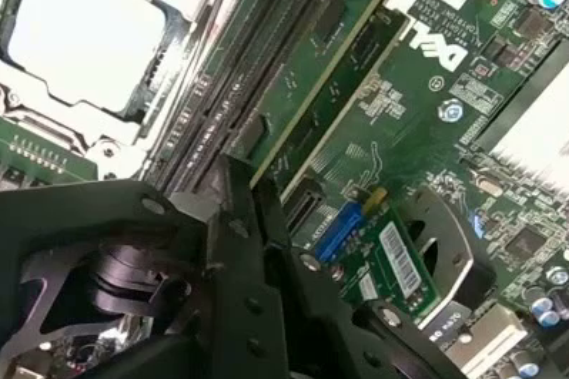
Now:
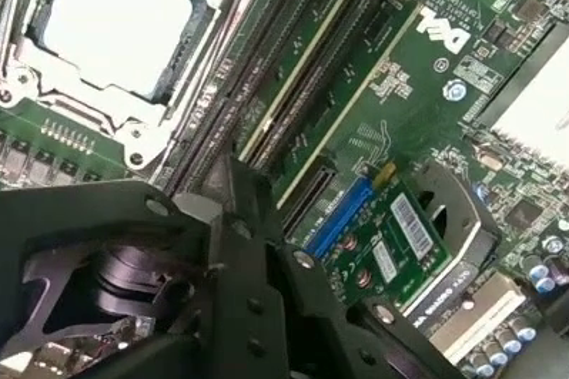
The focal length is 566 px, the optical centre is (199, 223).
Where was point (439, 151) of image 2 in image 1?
[435, 175]
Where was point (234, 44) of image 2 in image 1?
[212, 59]
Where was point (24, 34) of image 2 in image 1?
out of view
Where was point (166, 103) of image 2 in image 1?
[140, 120]
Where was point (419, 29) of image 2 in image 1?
[413, 44]
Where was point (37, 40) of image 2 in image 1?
[2, 53]
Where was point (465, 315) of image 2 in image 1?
[462, 349]
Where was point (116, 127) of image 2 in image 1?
[88, 145]
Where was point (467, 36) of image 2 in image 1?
[464, 53]
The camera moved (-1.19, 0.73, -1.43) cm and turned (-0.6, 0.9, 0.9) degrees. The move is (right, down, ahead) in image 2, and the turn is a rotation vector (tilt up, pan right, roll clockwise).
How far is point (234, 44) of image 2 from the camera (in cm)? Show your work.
Match in image 1: (212, 59)
Lens distortion: small
With the camera's turn undone = (212, 59) rotated by (0.6, -0.9, -0.9) degrees = (201, 52)
Shift in x = 201 - 234 = -33 px
Pixels from centre = 201 - 199 = 2 px
Depth = (focal length · move right - pixels from centre · move ahead) / shift = (566 · (-1.19) - 2 · (-1.43)) / (-33) = (-673.54 - (-2.86)) / (-33) = -670.68 / (-33) = 20.3 cm
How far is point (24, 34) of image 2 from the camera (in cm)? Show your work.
Match in image 1: out of view, so can't triangulate
Depth by eye ≈ 19.9 cm
